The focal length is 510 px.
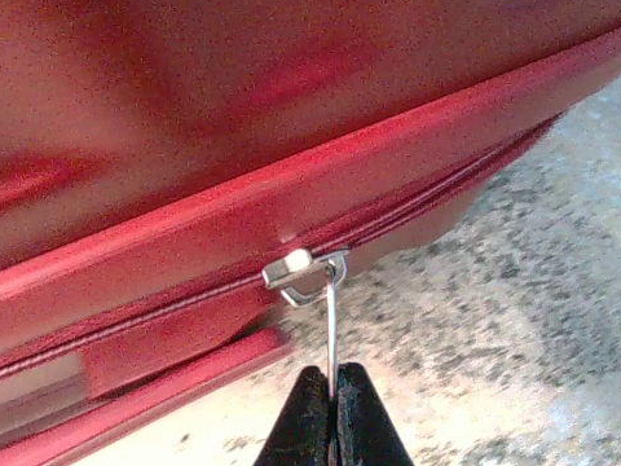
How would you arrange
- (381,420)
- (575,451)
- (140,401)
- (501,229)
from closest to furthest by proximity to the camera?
(381,420) < (140,401) < (575,451) < (501,229)

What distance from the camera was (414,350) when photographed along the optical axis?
0.652ft

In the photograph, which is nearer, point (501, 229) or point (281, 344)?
point (281, 344)

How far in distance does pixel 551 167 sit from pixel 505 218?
3.3cm

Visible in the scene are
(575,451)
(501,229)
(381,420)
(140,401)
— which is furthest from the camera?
(501,229)

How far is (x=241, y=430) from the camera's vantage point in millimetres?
193

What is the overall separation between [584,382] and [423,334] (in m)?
0.064

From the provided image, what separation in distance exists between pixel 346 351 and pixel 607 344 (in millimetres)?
103

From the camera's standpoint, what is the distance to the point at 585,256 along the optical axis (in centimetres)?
20.6

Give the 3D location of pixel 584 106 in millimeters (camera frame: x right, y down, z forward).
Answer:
(126, -58, 226)

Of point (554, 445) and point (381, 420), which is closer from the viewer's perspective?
point (381, 420)

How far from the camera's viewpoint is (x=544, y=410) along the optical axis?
0.190 meters

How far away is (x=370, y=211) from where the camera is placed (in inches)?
4.24

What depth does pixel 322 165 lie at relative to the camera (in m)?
0.081

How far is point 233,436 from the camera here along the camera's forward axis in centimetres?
19.3

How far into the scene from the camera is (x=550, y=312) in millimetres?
201

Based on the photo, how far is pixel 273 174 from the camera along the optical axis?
0.264 feet

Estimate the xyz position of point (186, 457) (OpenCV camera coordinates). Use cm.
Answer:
(-4.6, 8.3, 19.2)

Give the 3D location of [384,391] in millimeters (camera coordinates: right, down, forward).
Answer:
(29, 61, 195)

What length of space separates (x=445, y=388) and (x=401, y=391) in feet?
0.056

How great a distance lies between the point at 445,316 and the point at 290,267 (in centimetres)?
11.8

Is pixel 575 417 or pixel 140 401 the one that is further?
pixel 575 417

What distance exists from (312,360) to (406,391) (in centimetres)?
3.8
